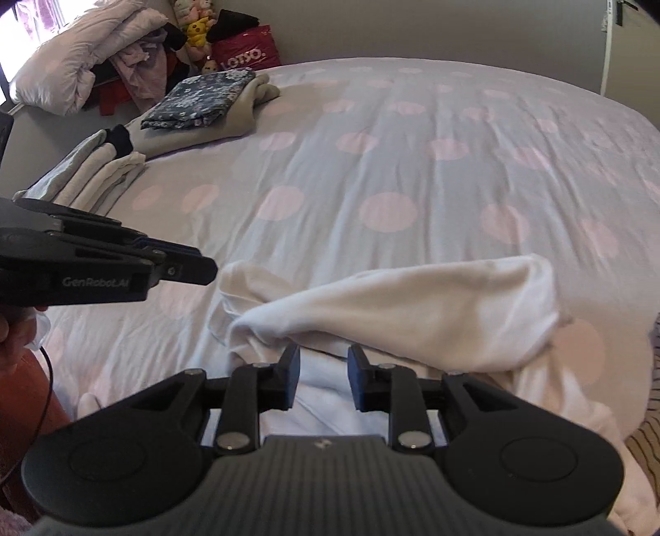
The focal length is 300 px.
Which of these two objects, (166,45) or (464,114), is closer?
(464,114)

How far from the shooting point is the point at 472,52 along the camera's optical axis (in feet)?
3.944

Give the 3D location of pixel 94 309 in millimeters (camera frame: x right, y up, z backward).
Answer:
(-340, -47, -359)

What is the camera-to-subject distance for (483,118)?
49.8cm

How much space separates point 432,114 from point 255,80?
42.4cm

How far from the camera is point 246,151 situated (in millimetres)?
527

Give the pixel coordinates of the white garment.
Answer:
[412,313]

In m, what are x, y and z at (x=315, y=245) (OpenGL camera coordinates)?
(-0.011, 0.037, -0.351)

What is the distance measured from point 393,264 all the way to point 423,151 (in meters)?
0.237

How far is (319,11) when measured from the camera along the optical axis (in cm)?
129.0

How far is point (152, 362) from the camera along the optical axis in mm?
295

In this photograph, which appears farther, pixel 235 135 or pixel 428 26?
pixel 428 26

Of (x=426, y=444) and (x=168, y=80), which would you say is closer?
(x=426, y=444)

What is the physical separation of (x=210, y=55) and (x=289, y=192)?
1.864 m

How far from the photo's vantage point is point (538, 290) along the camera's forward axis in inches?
7.03

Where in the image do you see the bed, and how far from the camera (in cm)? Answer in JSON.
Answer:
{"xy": [412, 165], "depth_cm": 42.1}

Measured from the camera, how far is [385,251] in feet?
1.081

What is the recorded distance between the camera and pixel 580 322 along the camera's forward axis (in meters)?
0.234

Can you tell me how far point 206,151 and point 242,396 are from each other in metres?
0.618
